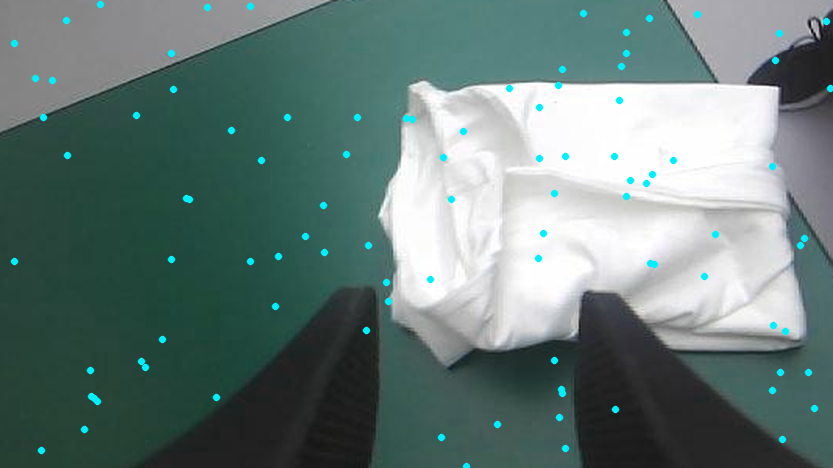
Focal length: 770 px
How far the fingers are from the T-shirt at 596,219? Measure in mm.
approx. 363mm
